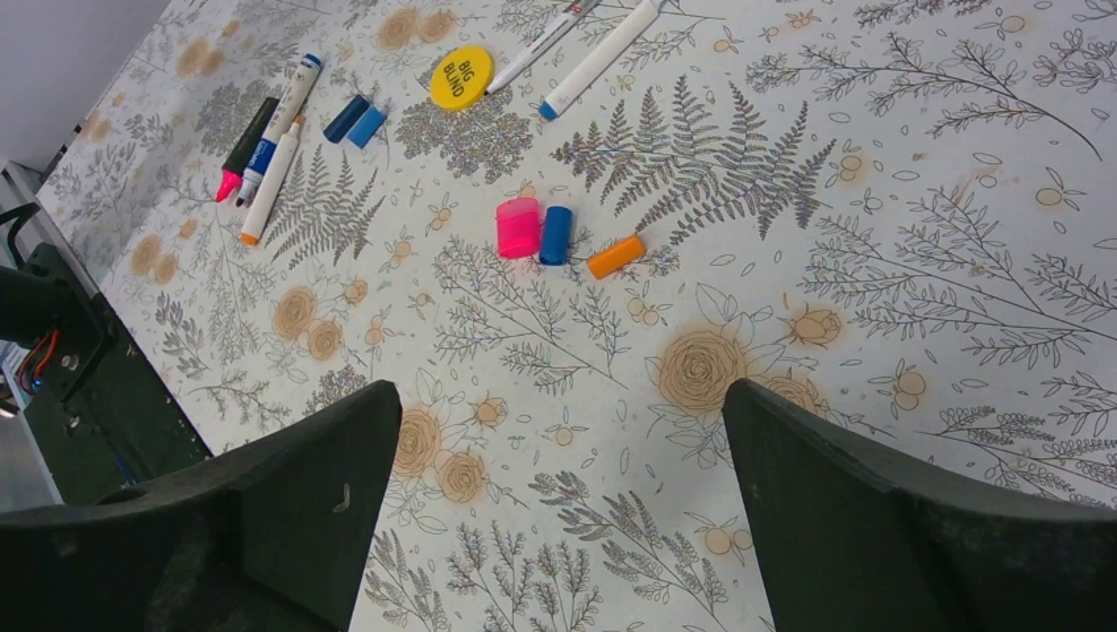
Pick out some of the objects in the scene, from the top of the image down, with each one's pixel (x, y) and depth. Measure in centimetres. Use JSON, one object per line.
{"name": "yellow round lid", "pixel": [463, 78], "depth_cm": 39.3}
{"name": "white marker", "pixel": [586, 79], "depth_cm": 34.9}
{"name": "white marker", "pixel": [294, 95], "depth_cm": 46.1}
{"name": "blue marker cap", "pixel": [368, 125], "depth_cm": 41.9}
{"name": "blue marker cap", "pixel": [339, 128], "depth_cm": 43.0}
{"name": "white marker", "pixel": [282, 158], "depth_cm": 44.9}
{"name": "black pink-tipped marker", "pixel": [236, 162], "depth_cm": 46.0}
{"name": "pink marker cap", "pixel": [518, 220], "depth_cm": 32.8}
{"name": "blue marker cap", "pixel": [557, 221], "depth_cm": 31.9}
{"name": "orange marker cap", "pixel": [601, 265], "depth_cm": 30.5}

